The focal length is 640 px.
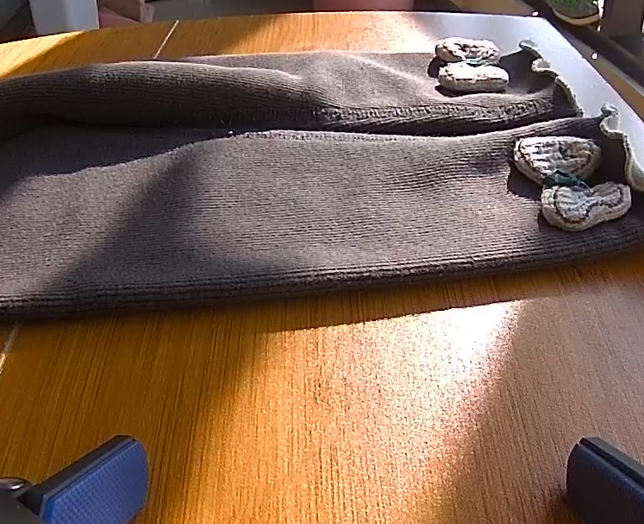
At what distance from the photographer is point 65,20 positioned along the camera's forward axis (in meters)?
1.83

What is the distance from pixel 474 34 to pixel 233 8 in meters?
2.02

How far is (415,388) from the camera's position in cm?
17.6

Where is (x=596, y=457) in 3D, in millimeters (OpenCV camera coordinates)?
(54, 38, 115)

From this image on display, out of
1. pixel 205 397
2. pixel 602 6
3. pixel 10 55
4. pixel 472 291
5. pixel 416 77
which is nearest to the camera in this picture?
pixel 205 397

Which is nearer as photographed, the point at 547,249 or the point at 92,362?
the point at 92,362

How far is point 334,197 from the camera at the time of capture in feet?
0.79

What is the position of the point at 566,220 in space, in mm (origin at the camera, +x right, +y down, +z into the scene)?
(88, -16, 224)

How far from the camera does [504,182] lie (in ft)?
0.82

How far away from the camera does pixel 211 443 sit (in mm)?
163

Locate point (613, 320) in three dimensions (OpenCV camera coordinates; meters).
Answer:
(0.095, 0.018, 0.197)

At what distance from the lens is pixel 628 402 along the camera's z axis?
6.69 inches

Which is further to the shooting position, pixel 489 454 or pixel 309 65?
pixel 309 65

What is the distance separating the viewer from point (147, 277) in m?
0.20

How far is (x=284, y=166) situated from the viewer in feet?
0.84

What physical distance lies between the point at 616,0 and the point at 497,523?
1414 millimetres

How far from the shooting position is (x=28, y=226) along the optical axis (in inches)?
9.01

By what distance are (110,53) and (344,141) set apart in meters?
0.21

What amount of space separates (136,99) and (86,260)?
0.10 meters

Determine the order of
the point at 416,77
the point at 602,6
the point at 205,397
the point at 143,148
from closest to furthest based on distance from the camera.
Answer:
the point at 205,397 < the point at 143,148 < the point at 416,77 < the point at 602,6

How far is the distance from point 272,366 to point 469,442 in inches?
2.34

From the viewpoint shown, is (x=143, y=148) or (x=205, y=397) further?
(x=143, y=148)
